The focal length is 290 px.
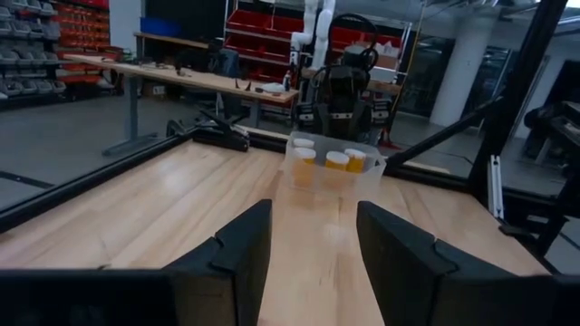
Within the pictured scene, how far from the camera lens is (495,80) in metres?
4.996

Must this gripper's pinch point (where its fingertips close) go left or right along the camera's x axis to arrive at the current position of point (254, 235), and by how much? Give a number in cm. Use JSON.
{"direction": "left", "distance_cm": 2.0}

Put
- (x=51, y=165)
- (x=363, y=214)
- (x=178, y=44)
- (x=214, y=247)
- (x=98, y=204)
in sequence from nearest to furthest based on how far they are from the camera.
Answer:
(x=214, y=247), (x=363, y=214), (x=98, y=204), (x=51, y=165), (x=178, y=44)

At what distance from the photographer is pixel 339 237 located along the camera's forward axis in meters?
0.440

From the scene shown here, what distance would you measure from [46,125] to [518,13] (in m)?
6.674

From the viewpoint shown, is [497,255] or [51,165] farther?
[51,165]

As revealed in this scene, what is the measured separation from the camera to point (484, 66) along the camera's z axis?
16.291ft

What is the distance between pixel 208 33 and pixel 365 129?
4.145 meters

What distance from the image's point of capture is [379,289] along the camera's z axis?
0.281 ft

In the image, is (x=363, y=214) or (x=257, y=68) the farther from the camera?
(x=257, y=68)

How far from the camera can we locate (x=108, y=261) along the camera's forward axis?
1.034 ft

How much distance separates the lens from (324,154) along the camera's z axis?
0.654m

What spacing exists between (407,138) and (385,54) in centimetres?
208.5

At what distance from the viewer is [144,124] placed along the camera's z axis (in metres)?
3.333

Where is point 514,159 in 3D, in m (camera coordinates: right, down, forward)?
(3.525, -0.098, 4.605)

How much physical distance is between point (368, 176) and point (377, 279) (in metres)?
0.483

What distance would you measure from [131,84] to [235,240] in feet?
9.663

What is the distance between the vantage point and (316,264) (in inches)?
14.69

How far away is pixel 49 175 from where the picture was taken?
204.9cm

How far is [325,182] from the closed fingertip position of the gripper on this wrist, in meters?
0.456

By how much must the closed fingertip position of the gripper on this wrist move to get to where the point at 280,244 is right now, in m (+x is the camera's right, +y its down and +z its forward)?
(-0.026, 0.089, 0.291)

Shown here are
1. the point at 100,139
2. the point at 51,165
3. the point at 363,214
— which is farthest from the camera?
the point at 100,139

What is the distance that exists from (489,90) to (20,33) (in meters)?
6.667

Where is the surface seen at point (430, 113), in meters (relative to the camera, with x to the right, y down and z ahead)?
(2.483, -0.937, 5.224)

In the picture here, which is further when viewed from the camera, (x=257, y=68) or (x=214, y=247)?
(x=257, y=68)

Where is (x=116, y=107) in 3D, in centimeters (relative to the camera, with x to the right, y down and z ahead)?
(-236.7, -79.2, 392.5)

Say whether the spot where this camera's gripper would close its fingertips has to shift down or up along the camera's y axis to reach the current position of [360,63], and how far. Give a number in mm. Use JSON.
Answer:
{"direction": "up", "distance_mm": 224}
